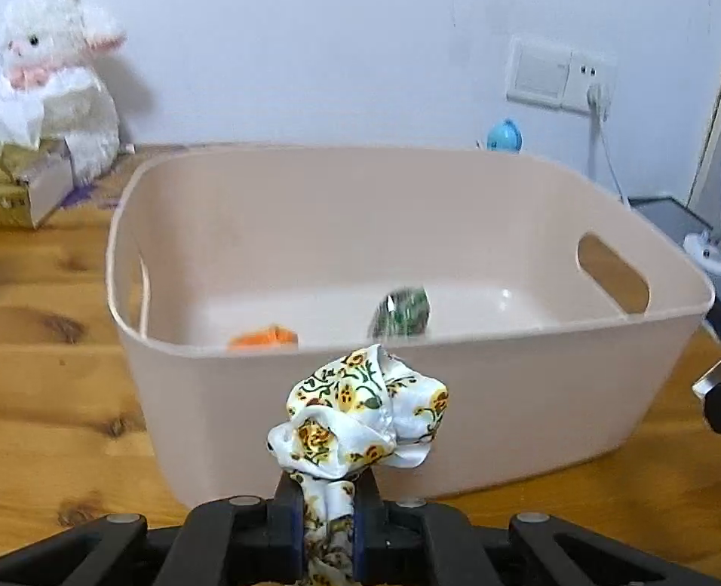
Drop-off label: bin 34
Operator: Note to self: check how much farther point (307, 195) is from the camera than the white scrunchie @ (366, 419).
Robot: 24.2 centimetres.
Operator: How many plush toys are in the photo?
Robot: There is one plush toy.
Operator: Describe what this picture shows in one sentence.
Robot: A black gripper holds a white floral fabric item in front of a pale pink bin with an orange item and a green item inside, with a white plush toy at the back left.
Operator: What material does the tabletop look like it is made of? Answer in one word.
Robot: Wood
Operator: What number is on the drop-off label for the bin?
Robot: The label says bin 34.
